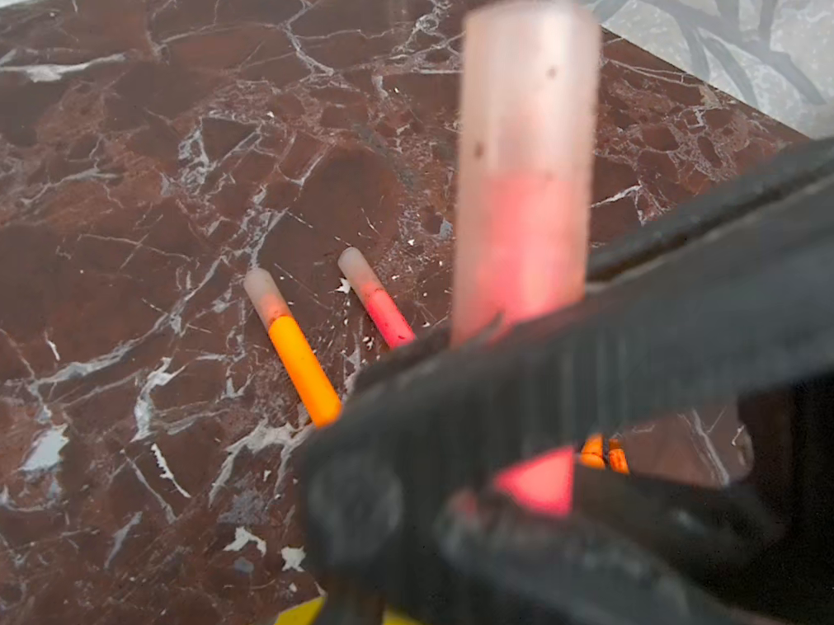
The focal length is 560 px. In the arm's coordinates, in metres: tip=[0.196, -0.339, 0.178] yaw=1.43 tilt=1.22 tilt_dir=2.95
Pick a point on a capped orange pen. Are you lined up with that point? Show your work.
Capped orange pen: at (300, 354)
Where the gripper would land, going straight down: (485, 586)
Error right in the image ≈ -0.075 m
Error up in the image ≈ 0.139 m
Image right, in the arm's axes = (cos(yaw), sin(yaw)) = (cos(1.43), sin(1.43)) = (0.140, 0.990)
Image up, in the arm's axes = (-sin(yaw), cos(yaw)) = (-0.990, 0.140)
Move = error right × image right + error up × image up = -0.075 × (0.140, 0.990) + 0.139 × (-0.990, 0.140) = (-0.148, -0.055) m
Goal = tip + move = (0.196, -0.339) + (-0.148, -0.055) = (0.048, -0.394) m
Distance to move = √((-0.148)² + (-0.055)²) = 0.158 m
Lined up (within 0.02 m)? 0.158 ≥ 0.02, so no
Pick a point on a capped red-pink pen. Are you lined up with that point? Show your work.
Capped red-pink pen: at (379, 300)
Where the gripper would land, going straight down: (485, 586)
Error right in the image ≈ -0.040 m
Error up in the image ≈ 0.175 m
Image right, in the arm's axes = (cos(yaw), sin(yaw)) = (cos(1.43), sin(1.43)) = (0.140, 0.990)
Image up, in the arm's axes = (-sin(yaw), cos(yaw)) = (-0.990, 0.140)
Move = error right × image right + error up × image up = -0.040 × (0.140, 0.990) + 0.175 × (-0.990, 0.140) = (-0.179, -0.015) m
Goal = tip + move = (0.196, -0.339) + (-0.179, -0.015) = (0.017, -0.354) m
Distance to move = √((-0.179)² + (-0.015)²) = 0.180 m
Lined up (within 0.02 m)? 0.180 ≥ 0.02, so no
